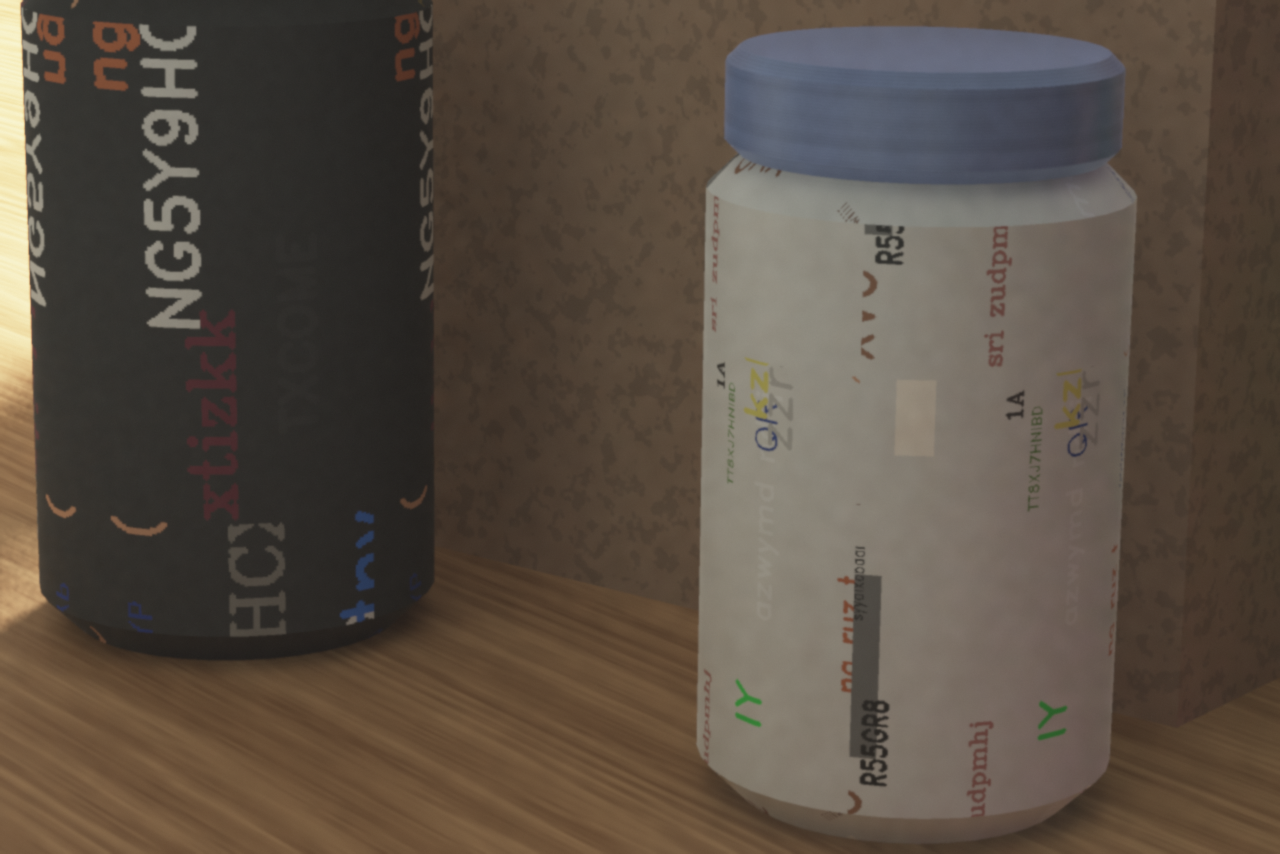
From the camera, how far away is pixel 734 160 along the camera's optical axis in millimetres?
459

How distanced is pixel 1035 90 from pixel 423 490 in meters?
0.156

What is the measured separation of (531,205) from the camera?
57.4cm

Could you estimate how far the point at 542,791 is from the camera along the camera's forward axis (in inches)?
18.79

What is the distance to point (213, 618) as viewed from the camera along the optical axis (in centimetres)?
52.8

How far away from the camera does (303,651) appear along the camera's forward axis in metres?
0.538

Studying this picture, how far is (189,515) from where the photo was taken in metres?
0.524

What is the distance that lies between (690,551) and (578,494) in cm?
2.6

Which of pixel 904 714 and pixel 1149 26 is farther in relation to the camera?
pixel 1149 26

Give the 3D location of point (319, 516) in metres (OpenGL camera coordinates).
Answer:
(-0.052, -0.015, -0.528)

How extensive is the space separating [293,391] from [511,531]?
0.081 m

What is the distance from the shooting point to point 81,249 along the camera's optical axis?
52.1 centimetres

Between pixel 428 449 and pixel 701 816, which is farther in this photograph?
pixel 428 449

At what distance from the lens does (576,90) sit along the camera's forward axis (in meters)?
0.563

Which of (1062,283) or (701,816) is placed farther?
(701,816)

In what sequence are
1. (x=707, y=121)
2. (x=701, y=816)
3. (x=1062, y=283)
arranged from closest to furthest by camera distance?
(x=1062, y=283) < (x=701, y=816) < (x=707, y=121)

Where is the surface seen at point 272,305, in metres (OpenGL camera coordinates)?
(-0.059, 0.019, -0.517)

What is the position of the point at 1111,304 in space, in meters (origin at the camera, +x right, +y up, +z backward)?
(0.065, 0.017, -0.448)

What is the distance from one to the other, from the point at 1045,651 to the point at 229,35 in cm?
16.1

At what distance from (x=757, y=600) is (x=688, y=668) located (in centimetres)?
8.3

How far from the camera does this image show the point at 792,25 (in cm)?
53.1

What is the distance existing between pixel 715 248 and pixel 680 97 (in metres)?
0.099

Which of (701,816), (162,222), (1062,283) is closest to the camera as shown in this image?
(1062,283)
